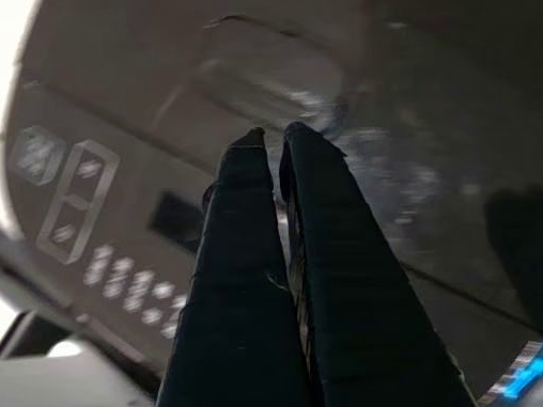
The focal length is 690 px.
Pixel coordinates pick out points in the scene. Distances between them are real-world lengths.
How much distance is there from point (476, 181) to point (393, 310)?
5.08 inches

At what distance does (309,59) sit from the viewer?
231mm

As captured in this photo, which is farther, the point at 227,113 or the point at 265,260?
the point at 227,113

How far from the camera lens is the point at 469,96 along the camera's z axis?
21.2 cm

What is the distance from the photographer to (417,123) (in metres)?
0.217

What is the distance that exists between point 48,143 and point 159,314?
0.084 metres

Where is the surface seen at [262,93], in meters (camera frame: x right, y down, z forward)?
(-0.004, -0.038, 0.235)

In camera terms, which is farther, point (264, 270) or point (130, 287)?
point (130, 287)

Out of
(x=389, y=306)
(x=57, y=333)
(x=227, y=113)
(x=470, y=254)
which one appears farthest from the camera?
(x=57, y=333)

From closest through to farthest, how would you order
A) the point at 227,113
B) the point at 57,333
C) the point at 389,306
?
1. the point at 389,306
2. the point at 227,113
3. the point at 57,333

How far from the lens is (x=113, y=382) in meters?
0.430

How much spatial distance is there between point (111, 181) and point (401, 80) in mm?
111

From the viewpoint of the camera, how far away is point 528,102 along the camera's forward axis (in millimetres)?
207

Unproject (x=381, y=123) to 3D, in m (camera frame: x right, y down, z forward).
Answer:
(0.034, -0.026, 0.221)

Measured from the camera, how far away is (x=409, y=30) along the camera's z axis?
0.720 feet

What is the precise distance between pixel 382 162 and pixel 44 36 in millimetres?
150

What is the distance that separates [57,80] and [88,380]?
0.685 ft

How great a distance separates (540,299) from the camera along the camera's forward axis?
0.204 m

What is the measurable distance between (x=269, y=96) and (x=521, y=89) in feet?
0.262

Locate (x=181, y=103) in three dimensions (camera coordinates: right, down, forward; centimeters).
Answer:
(-3.4, -3.6, 24.6)

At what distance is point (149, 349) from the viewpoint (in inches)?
9.55

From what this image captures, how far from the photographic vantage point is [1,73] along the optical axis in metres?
0.523
